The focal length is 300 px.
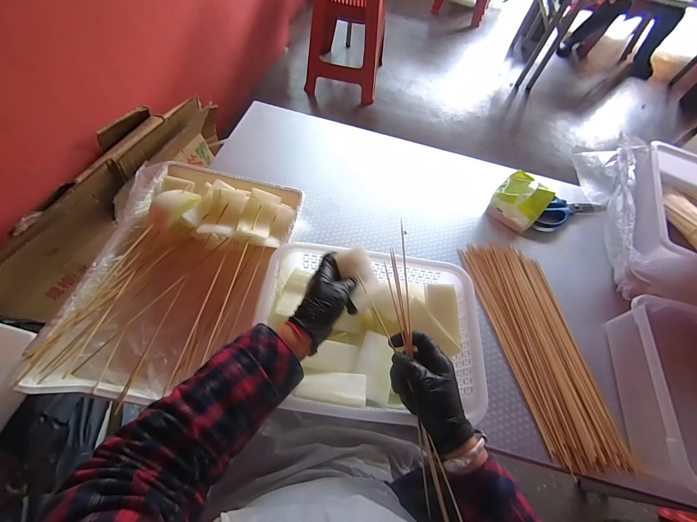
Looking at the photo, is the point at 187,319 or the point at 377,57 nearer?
the point at 187,319

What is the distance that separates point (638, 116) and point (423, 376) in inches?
99.32

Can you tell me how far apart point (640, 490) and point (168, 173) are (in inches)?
34.16

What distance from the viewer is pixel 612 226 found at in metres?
0.615

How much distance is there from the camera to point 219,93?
1.265 metres

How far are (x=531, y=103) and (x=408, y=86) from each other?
2.526ft

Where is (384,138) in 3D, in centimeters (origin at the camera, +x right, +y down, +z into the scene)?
(8.7, -29.2, 72.5)

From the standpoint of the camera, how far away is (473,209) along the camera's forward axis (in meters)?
0.652

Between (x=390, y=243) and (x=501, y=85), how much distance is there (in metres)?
1.996

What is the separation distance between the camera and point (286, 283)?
475mm

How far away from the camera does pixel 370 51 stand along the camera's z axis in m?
1.488

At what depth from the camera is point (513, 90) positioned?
74.15 inches

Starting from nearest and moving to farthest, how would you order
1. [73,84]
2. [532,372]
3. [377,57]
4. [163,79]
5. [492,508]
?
[492,508] < [532,372] < [73,84] < [163,79] < [377,57]

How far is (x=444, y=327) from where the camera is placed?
1.516 ft

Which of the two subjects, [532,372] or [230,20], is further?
[230,20]

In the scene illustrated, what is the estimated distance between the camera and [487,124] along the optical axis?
1.706 metres

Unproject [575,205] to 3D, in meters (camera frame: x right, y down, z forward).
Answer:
(0.506, -0.124, 0.677)

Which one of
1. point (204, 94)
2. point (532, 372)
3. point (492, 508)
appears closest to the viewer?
point (492, 508)

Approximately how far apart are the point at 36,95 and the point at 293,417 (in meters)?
0.984

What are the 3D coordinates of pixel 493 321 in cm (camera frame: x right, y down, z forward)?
(25.2, 10.5, 52.6)

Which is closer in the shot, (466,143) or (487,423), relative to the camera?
(487,423)

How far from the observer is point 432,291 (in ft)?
1.585

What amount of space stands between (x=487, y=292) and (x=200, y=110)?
0.917m
